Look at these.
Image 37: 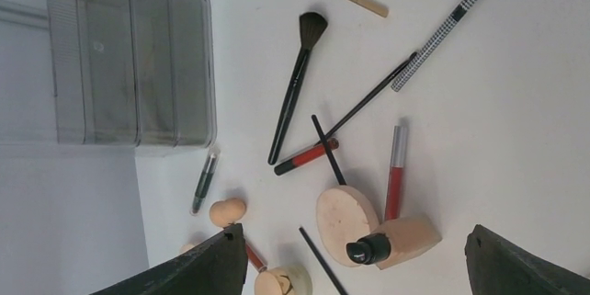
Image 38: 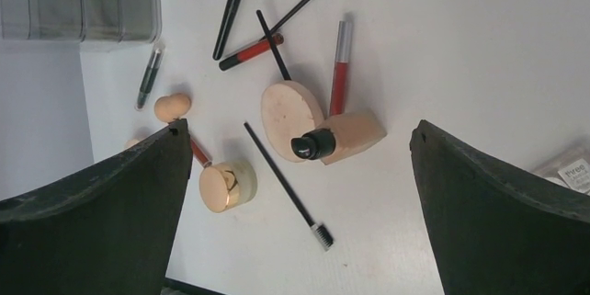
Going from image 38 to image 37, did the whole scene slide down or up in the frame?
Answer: Down
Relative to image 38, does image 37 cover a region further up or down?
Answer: Up
